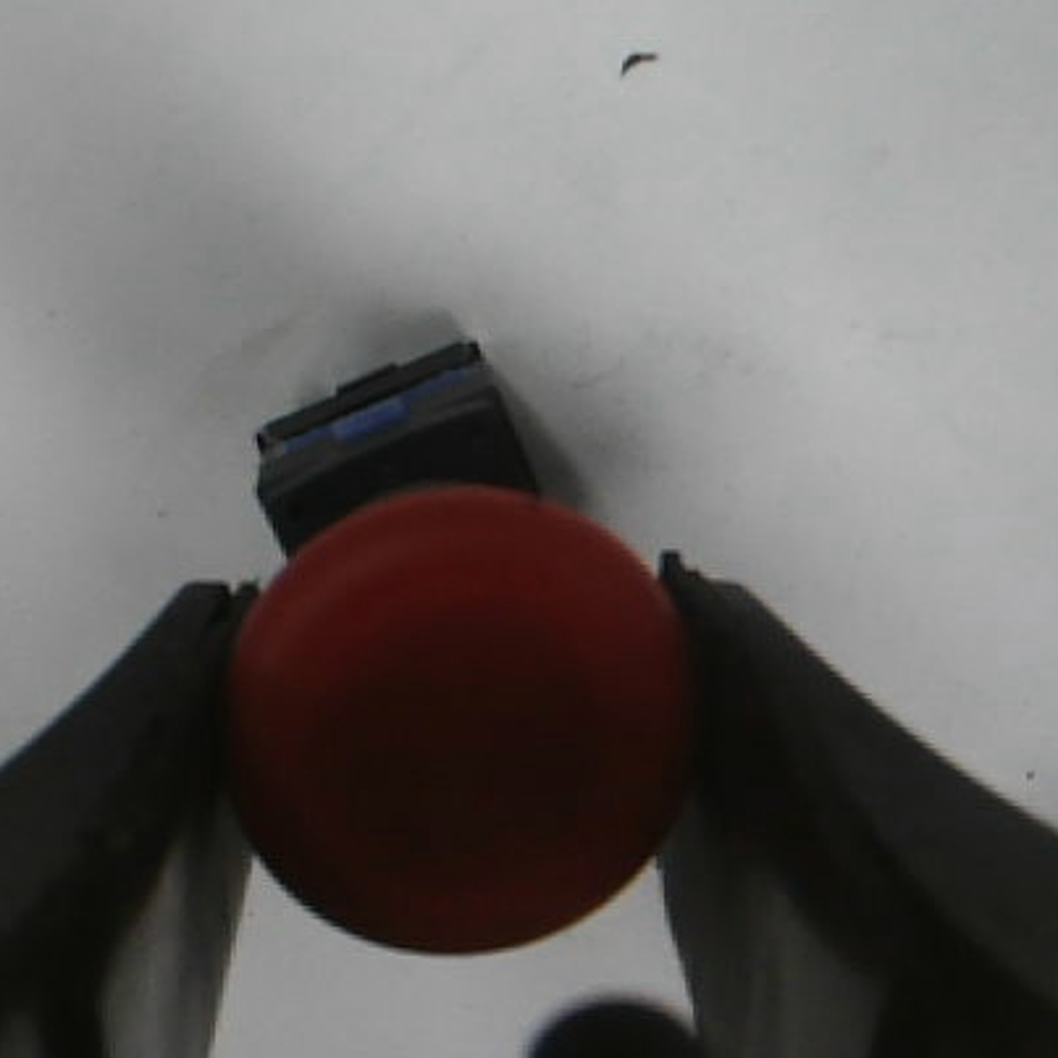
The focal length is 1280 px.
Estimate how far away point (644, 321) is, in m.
0.18
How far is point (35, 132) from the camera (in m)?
0.17
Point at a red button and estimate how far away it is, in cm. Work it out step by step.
Location: (460, 670)
Endpoints: (459, 486), (459, 951)
Span in the image = 951 - 486 = 465 px
Actual span ≈ 3.8 cm
Depth = focal length × actual span / span in the image = 1280 × 3.8 / 465 = 10.5 cm
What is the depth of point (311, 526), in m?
0.14
